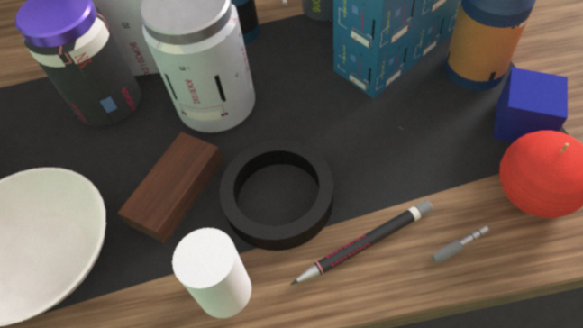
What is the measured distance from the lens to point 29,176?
0.431 metres

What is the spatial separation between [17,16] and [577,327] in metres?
1.230

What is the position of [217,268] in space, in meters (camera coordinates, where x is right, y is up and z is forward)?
(-0.050, -0.071, 0.329)

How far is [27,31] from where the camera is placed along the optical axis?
0.398 metres

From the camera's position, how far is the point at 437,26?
0.495 metres

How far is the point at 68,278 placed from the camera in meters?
0.410

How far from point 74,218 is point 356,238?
25.4 cm

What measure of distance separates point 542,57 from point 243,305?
40.7 centimetres

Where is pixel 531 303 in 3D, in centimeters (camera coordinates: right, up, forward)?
(57.2, -33.2, 112.6)

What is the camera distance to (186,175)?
43.2cm

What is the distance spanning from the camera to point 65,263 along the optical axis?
16.47 inches

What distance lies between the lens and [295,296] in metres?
0.391

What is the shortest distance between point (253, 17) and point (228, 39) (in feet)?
0.484

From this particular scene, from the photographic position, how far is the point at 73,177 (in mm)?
426

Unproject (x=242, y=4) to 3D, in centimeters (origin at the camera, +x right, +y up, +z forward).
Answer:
(-5.2, 17.2, 50.7)

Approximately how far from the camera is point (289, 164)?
457mm
